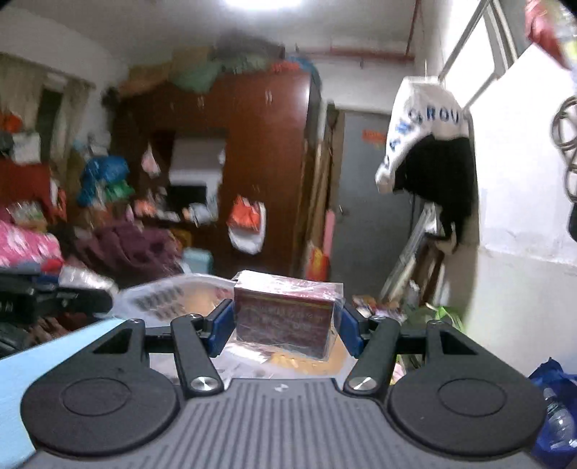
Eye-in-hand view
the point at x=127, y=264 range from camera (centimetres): 87.2
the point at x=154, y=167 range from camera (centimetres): 290.1
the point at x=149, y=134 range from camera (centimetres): 273.4
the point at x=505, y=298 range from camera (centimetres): 63.9
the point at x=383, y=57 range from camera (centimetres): 234.6
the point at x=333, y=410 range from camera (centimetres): 4.9
